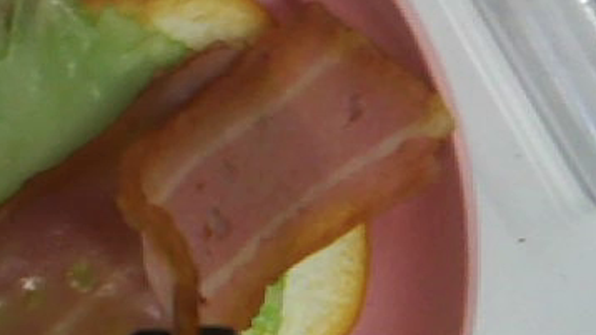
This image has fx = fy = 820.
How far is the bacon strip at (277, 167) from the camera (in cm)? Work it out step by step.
True span ~ 4.0 cm
Opposite edges: (211, 84), (333, 238)
Span in pixels = sqrt((333 - 211)**2 + (238 - 84)**2) = 196 px
Distance = focal length * true span / span in pixels = 820 * 4.0 / 196 = 16.7 cm
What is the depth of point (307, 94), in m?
0.165
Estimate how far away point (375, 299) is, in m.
0.203
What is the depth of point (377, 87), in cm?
16.9
